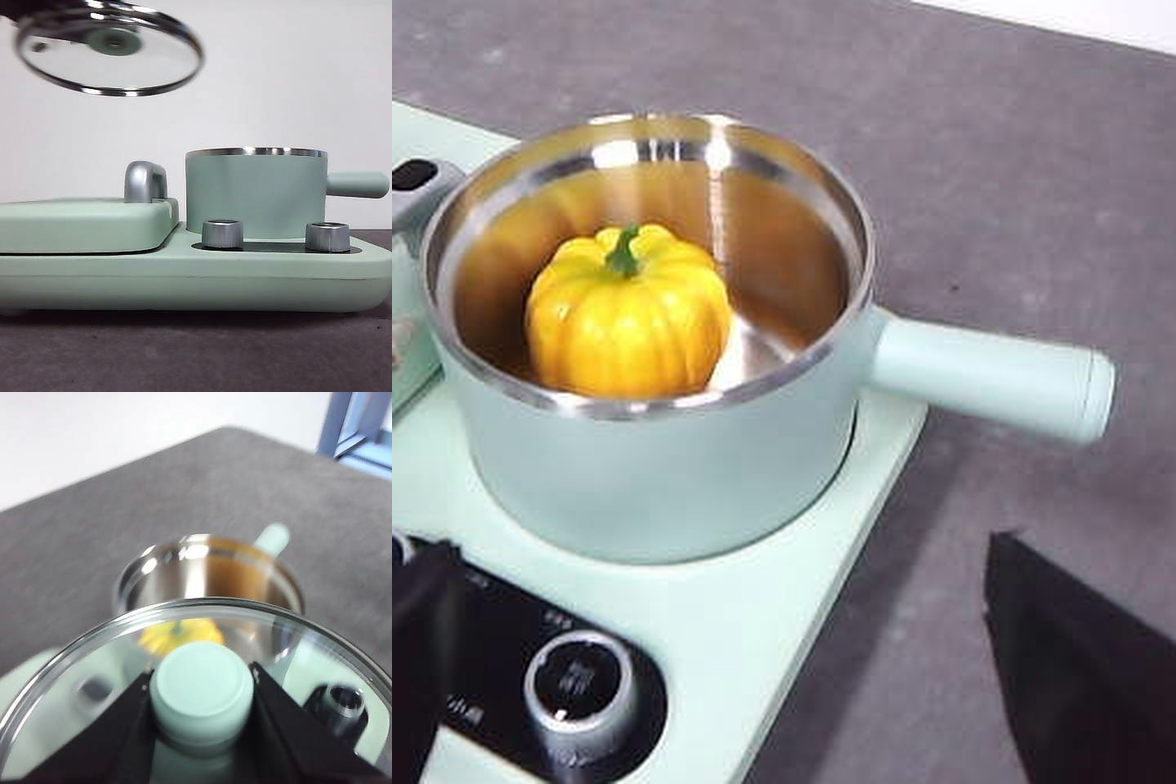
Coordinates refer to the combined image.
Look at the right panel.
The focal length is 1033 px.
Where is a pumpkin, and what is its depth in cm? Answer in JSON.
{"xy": [625, 313], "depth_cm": 38.4}
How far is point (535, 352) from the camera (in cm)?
39.9
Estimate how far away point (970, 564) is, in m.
0.422
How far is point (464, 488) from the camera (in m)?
0.385
